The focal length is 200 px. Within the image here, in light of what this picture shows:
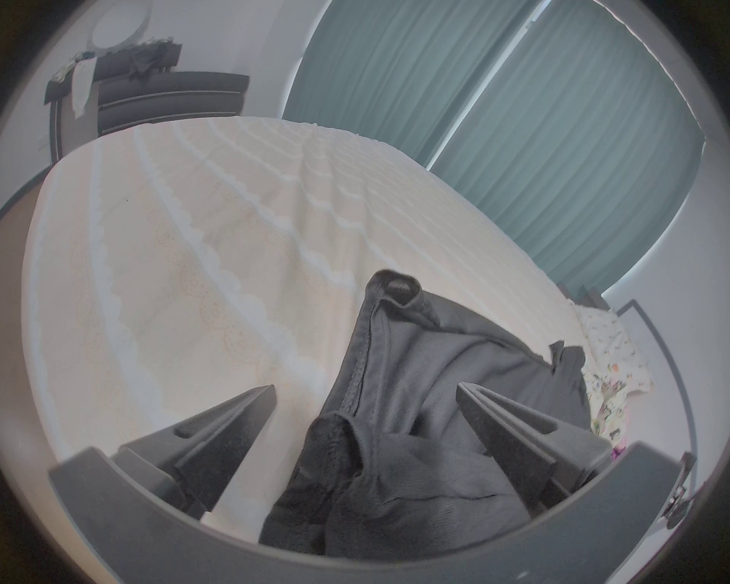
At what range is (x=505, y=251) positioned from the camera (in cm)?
64.5

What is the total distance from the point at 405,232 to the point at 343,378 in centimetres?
24.6

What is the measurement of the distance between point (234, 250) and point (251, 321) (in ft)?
0.217

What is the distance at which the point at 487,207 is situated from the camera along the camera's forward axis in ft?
4.096

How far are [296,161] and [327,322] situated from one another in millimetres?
298

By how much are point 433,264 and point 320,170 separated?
0.245 metres

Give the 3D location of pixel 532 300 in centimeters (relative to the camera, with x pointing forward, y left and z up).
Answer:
(44.9, -47.3, -2.4)

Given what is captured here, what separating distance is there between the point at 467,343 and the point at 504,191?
1516 millimetres

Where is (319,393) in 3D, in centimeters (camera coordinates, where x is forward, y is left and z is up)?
(10.8, 2.7, -6.0)

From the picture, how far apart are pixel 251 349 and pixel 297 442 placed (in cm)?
5.8

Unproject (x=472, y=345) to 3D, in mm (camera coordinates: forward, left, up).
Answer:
(193, -116, -57)

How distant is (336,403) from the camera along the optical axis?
10.0 centimetres

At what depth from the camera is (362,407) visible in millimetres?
105

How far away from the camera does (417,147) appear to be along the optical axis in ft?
4.097

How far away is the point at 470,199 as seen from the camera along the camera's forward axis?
50.48 inches

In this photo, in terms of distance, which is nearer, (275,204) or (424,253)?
(275,204)

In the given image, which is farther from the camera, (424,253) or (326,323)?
(424,253)

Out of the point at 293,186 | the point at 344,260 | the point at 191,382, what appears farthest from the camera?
the point at 293,186

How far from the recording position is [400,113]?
1.153 metres

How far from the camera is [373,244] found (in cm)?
22.8

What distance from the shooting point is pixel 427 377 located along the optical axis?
0.139 m

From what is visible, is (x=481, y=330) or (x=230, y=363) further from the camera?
(x=481, y=330)

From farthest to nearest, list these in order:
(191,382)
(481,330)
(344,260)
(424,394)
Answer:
(481,330), (344,260), (424,394), (191,382)
